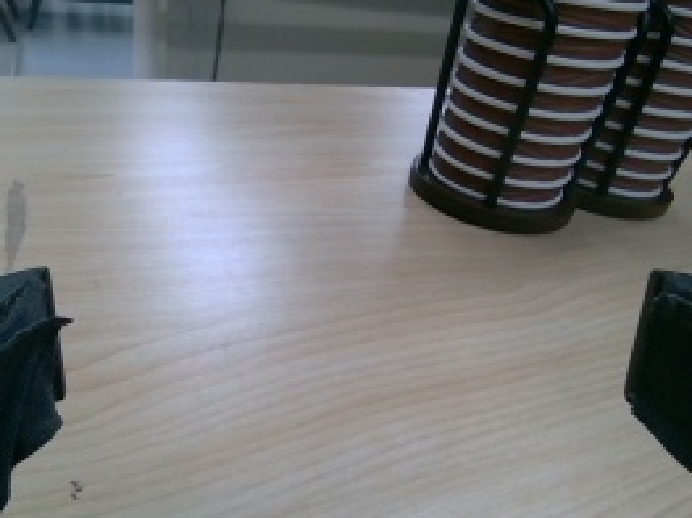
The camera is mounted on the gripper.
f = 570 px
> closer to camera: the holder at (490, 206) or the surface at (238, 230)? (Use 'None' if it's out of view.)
the surface at (238, 230)
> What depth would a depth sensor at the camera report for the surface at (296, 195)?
0.345 m
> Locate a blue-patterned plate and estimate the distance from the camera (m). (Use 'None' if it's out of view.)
None
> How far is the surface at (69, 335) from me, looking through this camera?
0.208 m
